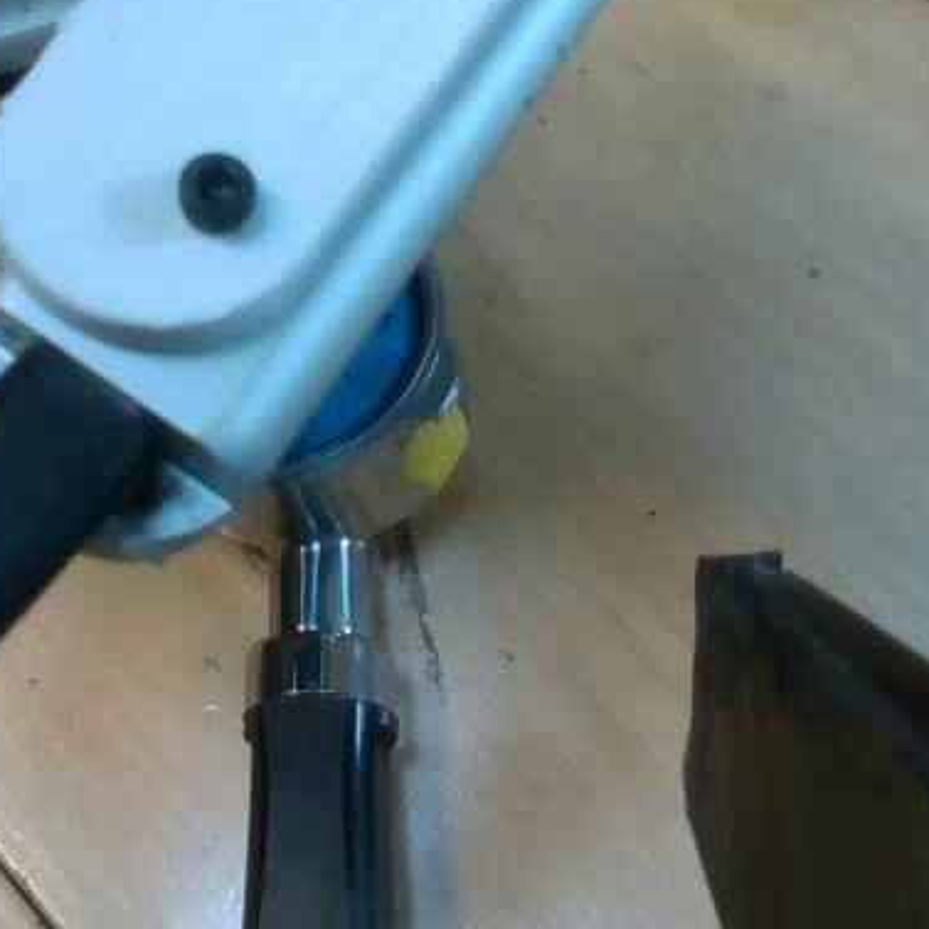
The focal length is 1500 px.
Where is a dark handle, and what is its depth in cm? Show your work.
Pixel: (321, 745)
Edges: (251, 811), (389, 813)
Size in pixels = √((389 − 251)² + (813 − 811)²) = 138 px
True size ≈ 2.2 cm
Depth = focal length × true size / size in pixels = 1500 × 2.2 / 138 = 23.9 cm
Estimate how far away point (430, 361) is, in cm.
24.2
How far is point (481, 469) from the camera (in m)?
0.28
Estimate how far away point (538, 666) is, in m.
0.26
